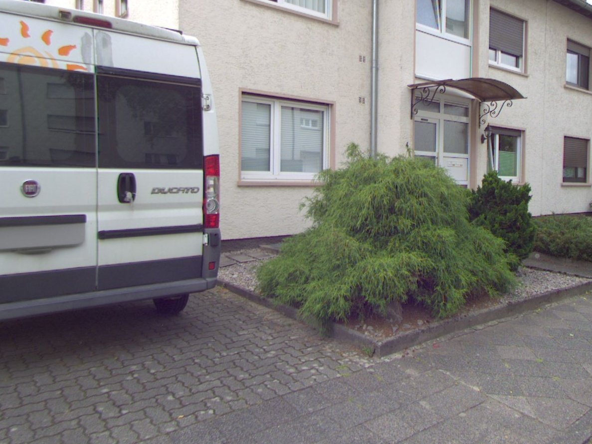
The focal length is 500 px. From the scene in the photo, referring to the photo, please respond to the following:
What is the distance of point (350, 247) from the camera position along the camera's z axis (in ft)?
14.3

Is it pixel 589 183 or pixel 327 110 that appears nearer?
pixel 327 110

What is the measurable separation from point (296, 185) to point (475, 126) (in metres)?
4.42

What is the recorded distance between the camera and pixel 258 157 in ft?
26.6

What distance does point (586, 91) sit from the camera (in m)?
14.4

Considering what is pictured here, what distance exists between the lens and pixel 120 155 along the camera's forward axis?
3763 millimetres

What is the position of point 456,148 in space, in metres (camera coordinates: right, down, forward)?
(3.49, -1.53, 10.54)

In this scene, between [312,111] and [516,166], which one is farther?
[516,166]

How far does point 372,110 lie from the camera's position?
30.0ft

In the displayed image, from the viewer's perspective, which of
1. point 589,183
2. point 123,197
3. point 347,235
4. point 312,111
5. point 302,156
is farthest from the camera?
point 589,183

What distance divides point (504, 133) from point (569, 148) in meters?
2.05

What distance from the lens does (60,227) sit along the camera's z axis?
11.8ft

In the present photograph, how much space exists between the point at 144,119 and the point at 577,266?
691 centimetres

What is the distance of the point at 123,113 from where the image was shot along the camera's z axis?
12.4 ft

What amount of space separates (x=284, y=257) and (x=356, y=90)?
4.60 m

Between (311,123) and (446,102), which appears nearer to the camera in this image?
(311,123)

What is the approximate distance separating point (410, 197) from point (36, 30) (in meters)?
3.32

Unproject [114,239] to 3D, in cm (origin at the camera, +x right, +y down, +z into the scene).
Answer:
(-137, 12, 384)

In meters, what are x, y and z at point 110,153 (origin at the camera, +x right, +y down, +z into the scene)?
(-1.36, -0.49, 3.71)

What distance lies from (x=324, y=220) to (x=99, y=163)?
2334 millimetres

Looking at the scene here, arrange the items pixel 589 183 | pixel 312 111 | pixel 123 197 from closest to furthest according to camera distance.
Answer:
1. pixel 123 197
2. pixel 312 111
3. pixel 589 183

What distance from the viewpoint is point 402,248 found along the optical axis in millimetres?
4489

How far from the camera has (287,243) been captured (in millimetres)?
5589
